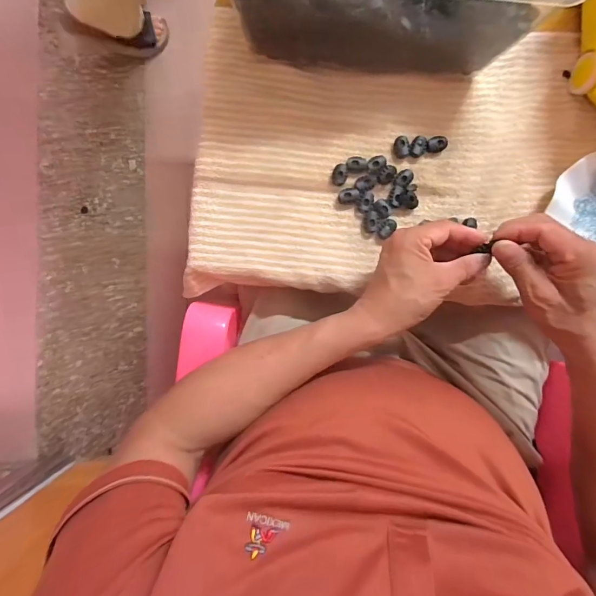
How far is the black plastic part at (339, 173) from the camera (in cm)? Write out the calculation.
Edges: (339, 163), (339, 186)
Actual span ~ 2.5 cm
Span in the image = 186 - 163 = 23 px
Focal length ~ 380 px
Depth = focal length * actual span / span in the image = 380 * 2.5 / 23 = 41.3 cm
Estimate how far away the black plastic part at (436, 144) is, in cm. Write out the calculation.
Edges: (426, 145), (447, 145)
Actual span ~ 2.4 cm
Span in the image = 447 - 426 = 21 px
Depth = focal length * actual span / span in the image = 380 * 2.4 / 21 = 43.4 cm
